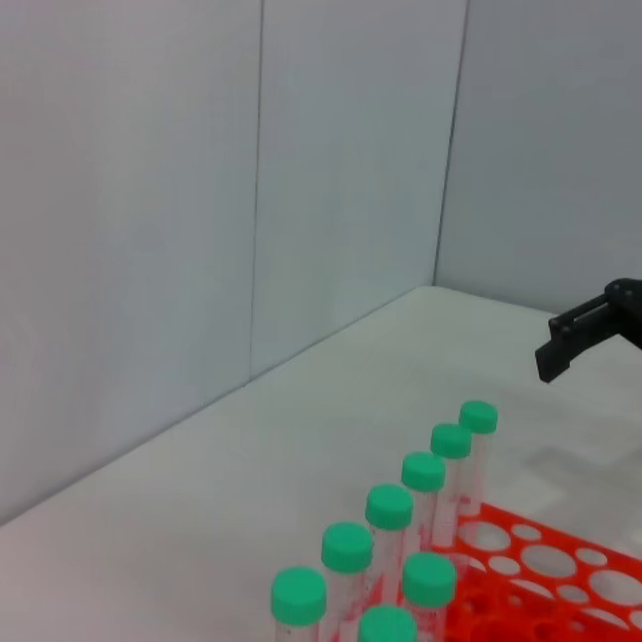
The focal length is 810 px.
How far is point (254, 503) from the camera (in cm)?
55.0
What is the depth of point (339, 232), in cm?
79.0
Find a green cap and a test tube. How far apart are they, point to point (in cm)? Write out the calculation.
Green cap: pixel (298, 594), depth: about 29.6 cm
Test tube: pixel (347, 542), depth: about 32.5 cm
Gap across the image: about 2.1 cm
Depth gap = 32.5 - 29.6 = 2.9 cm
Straight-line distance = sqrt(gap across the image^2 + depth gap^2) = sqrt(2.1^2 + 2.9^2) = 3.6 cm
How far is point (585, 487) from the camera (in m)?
0.601
